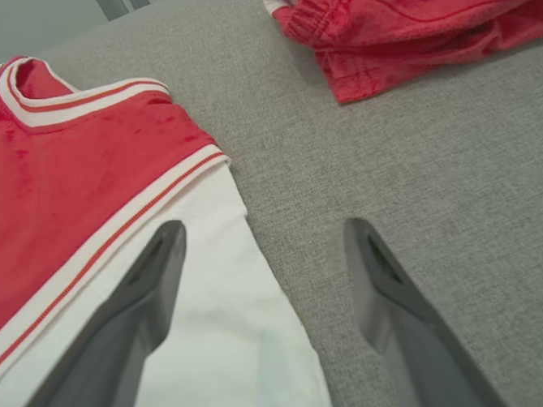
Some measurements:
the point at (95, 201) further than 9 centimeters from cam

Yes.

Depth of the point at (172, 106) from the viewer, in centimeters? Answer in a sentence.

The point at (172, 106) lies at roughly 21.4 centimeters from the camera.

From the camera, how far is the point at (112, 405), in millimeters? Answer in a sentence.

The z-distance from the camera to the point at (112, 405) is 65 millimeters.

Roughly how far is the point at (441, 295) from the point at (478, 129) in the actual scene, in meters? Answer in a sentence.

The segment joining the point at (441, 295) and the point at (478, 129) has a length of 0.081 meters.

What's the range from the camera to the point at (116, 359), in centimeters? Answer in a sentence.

Along the camera's viewing axis, the point at (116, 359) is 6.9 centimeters out.

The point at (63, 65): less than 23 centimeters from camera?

No.

